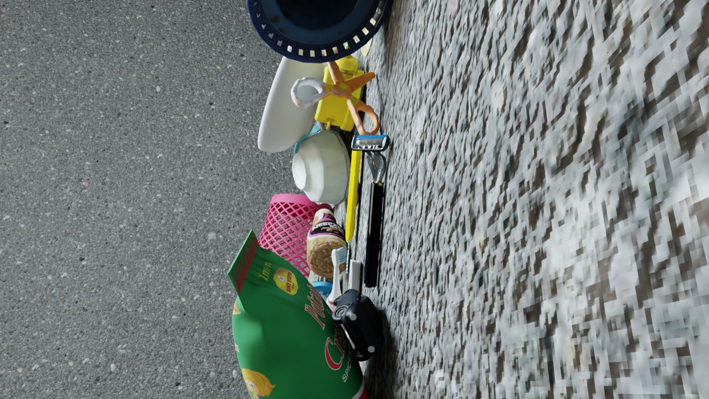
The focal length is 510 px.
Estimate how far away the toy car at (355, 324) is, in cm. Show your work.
Opposite edges: (343, 293), (375, 352)
True span across the view ≈ 5.9 cm
Span in the image = √((375 − 343)² + (352 − 293)²) = 67 px
Distance from the camera = focal length × true span ÷ span in the image = 510 × 5.9 ÷ 67 = 44.9 cm
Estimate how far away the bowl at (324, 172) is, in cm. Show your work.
Opposite edges: (321, 130), (321, 203)
True span across the view ≈ 11.1 cm
Span in the image = 203 − 130 = 73 px
Distance from the camera = focal length × true span ÷ span in the image = 510 × 11.1 ÷ 73 = 77.5 cm
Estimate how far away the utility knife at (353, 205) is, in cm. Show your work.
Opposite edges: (357, 150), (350, 249)
True span across the view ≈ 12.6 cm
Span in the image = √((357 − 350)² + (249 − 150)²) = 99 px
Distance from the camera = focal length × true span ÷ span in the image = 510 × 12.6 ÷ 99 = 64.9 cm
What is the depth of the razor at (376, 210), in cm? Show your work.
Opposite edges: (380, 134), (366, 287)
True span across the view ≈ 14.4 cm
Span in the image = √((380 − 366)² + (287 − 134)²) = 154 px
Distance from the camera = focal length × true span ÷ span in the image = 510 × 14.4 ÷ 154 = 47.7 cm
